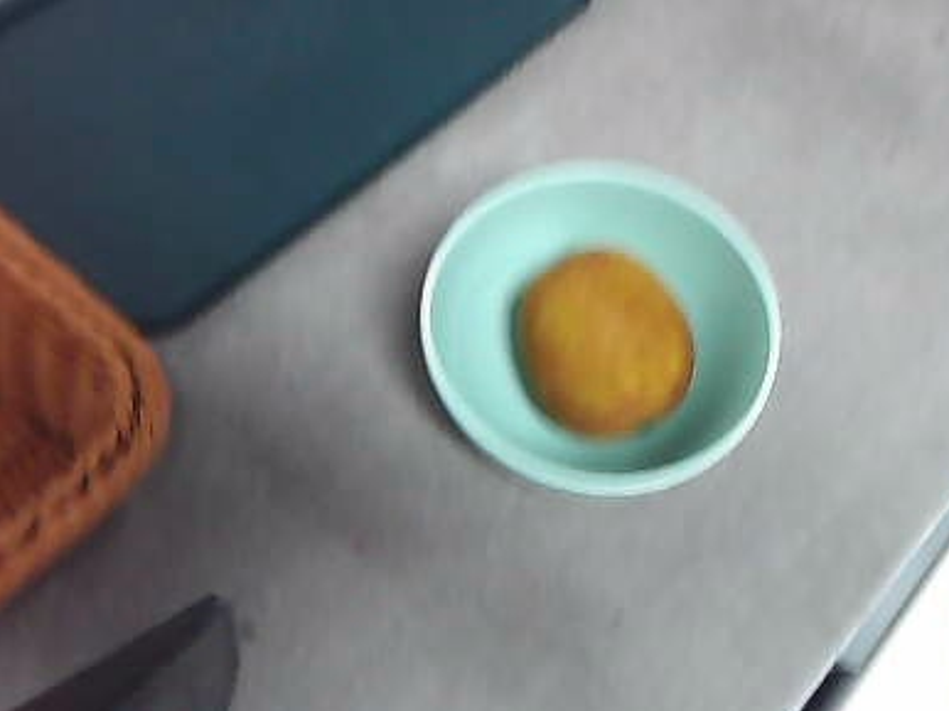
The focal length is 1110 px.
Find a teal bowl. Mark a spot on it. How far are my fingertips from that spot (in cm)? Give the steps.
Where the fingertips would meet: at (612, 622), depth ≈ 12.3 cm
Teal bowl: at (561, 210), depth ≈ 41.4 cm
Forward = object depth - fingertip depth = 41.4 - 12.3 = 29.1 cm
Right of the fingertips ≈ -1.7 cm
Down from the fingertips ≈ -8.3 cm
Total distance = √(forward² + right² + down²) = √(29.1² + (-1.7)² + (-8.3)²) = 30.3 cm
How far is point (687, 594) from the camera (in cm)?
38.9
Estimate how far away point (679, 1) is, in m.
0.507
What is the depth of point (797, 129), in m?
0.483
